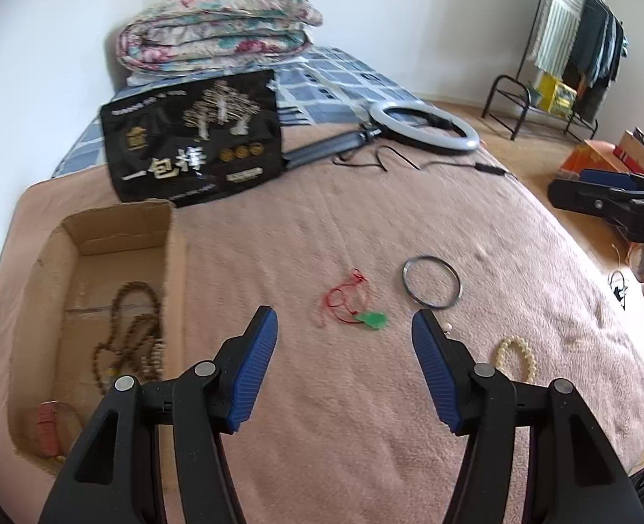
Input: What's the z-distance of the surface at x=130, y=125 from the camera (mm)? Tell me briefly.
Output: The range from the camera to the surface at x=130, y=125 is 258mm.
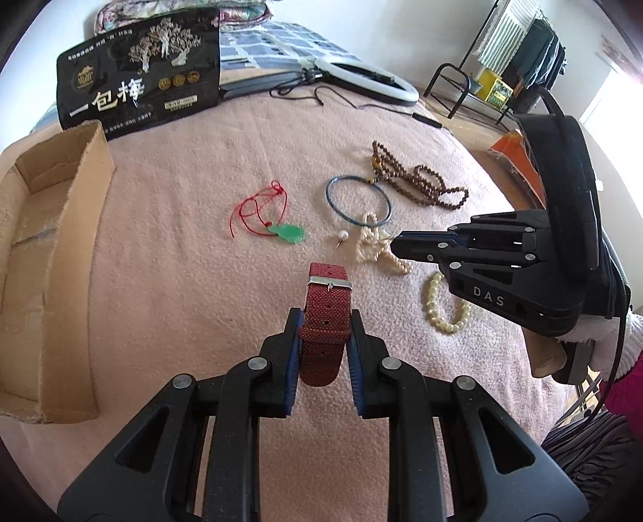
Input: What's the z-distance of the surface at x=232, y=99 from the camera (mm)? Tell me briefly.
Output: The range from the camera to the surface at x=232, y=99 is 300mm.
